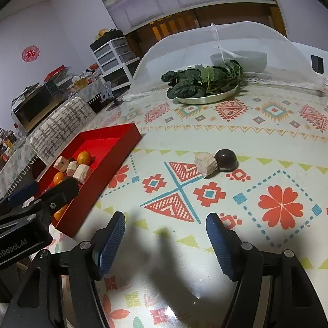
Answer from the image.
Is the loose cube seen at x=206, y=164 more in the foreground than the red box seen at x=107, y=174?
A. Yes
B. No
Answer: A
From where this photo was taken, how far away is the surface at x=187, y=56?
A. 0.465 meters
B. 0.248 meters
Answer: A
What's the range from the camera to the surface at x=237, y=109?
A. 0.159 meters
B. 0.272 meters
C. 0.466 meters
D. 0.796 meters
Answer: B
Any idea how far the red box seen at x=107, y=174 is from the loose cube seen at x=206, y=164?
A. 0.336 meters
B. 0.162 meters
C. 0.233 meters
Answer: B
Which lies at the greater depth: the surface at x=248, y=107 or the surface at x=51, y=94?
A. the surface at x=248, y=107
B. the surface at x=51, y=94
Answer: B
